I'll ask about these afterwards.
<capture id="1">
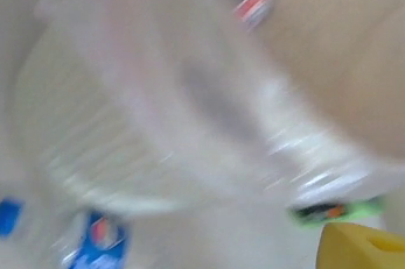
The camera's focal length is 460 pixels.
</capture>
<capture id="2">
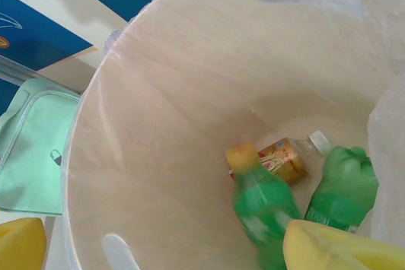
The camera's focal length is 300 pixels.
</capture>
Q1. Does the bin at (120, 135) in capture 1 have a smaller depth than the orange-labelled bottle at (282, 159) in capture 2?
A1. yes

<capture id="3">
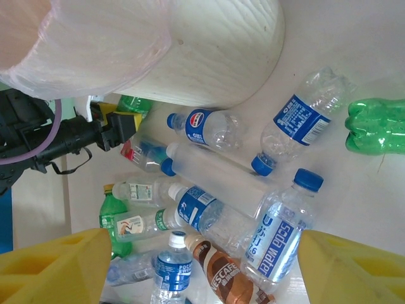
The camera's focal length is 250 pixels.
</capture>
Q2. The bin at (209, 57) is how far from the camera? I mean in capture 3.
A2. 26.4 centimetres

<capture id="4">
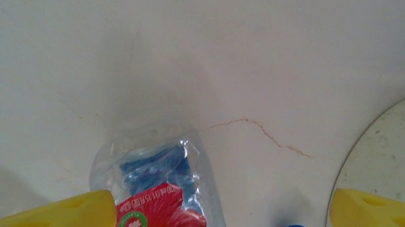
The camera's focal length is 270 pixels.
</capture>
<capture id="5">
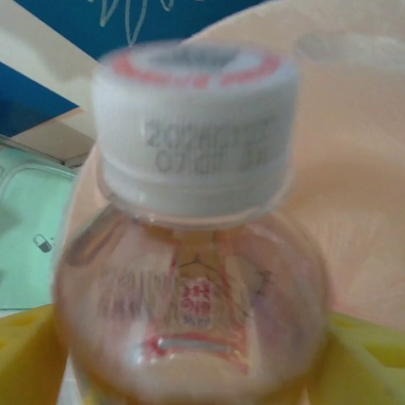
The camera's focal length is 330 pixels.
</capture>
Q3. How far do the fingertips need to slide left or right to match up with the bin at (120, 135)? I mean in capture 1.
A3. left: 1.8 centimetres

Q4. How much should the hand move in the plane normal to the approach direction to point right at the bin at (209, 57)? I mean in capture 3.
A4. right: 0.5 centimetres, then up: 4.4 centimetres

